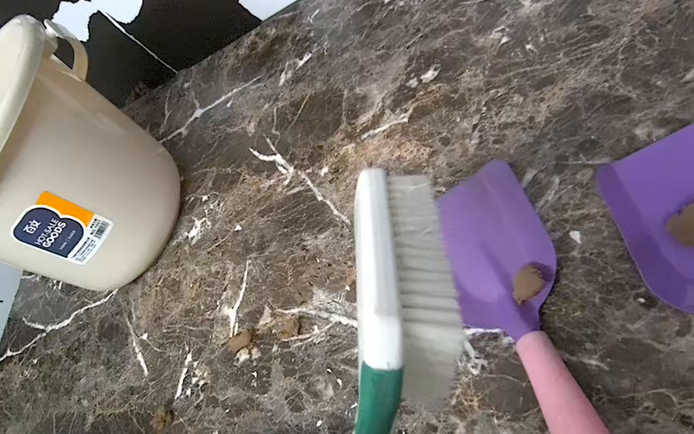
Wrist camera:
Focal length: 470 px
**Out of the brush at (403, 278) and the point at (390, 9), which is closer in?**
the brush at (403, 278)

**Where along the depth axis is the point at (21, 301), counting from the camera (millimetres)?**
649 millimetres

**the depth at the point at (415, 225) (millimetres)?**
149 millimetres

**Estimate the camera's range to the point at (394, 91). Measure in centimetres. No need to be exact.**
40 centimetres

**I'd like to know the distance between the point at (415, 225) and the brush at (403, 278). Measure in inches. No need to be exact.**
1 inch

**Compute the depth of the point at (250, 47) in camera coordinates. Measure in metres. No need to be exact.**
0.57 metres

